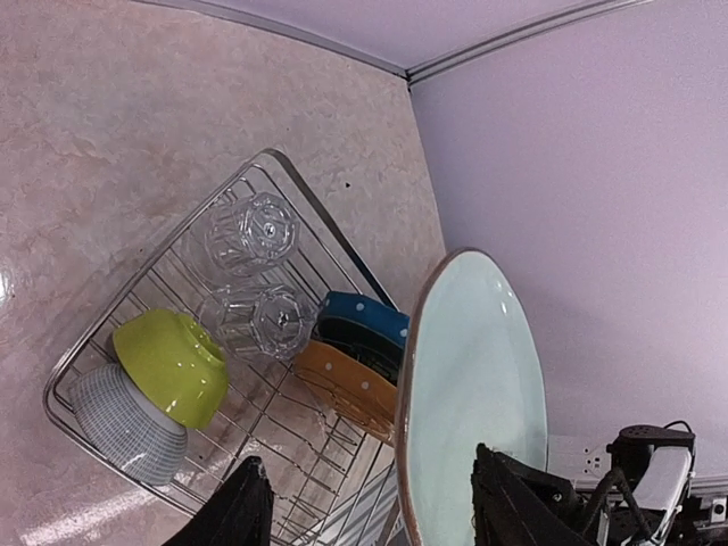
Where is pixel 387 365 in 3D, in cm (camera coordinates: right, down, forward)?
(2.2, 9.1, 39.3)

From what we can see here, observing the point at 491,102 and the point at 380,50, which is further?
the point at 491,102

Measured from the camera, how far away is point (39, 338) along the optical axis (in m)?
0.267

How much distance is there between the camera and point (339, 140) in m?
0.615

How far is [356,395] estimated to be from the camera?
13.55 inches

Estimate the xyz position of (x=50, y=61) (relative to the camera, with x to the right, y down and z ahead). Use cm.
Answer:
(-32.2, -21.7, 28.2)

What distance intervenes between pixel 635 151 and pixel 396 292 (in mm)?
531

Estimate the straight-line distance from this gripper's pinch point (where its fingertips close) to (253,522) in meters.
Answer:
0.032

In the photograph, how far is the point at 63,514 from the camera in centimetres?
24.4

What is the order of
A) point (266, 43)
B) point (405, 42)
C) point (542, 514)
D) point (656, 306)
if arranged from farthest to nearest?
point (405, 42)
point (656, 306)
point (266, 43)
point (542, 514)

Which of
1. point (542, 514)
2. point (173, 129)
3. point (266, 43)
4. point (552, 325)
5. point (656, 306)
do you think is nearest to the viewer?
point (542, 514)

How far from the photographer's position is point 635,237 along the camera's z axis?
64.4 cm

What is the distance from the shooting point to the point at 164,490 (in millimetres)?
329

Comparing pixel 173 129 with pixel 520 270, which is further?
pixel 520 270

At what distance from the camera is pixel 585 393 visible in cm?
73.9

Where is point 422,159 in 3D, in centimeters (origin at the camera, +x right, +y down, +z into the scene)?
(11.9, -23.7, 81.1)

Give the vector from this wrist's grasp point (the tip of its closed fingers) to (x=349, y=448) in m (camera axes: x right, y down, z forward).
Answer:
(-0.023, 0.198, 0.441)

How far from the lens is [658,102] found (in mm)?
570

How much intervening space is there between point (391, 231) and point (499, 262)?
0.941 feet

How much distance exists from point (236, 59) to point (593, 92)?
0.651 meters

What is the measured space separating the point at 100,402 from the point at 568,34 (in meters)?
0.935

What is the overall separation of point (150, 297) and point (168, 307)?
0.022 m

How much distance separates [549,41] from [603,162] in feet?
0.914

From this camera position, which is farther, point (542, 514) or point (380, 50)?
point (380, 50)

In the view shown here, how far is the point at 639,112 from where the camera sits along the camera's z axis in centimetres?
59.7

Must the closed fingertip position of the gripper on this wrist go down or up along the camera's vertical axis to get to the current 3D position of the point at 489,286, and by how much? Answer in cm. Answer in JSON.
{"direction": "up", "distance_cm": 4.3}

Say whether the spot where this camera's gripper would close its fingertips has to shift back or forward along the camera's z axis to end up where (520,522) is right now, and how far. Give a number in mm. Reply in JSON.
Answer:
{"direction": "back", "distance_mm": 34}
